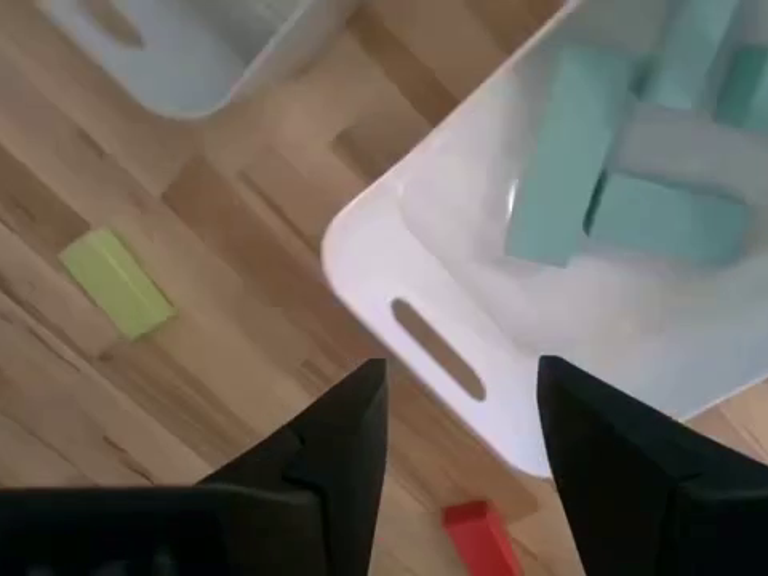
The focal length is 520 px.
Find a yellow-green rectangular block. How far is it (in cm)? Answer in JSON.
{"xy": [98, 261], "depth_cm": 28.3}
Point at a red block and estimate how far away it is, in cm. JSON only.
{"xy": [471, 520], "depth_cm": 32.2}
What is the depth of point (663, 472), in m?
0.060
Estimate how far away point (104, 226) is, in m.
0.290
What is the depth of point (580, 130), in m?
0.213
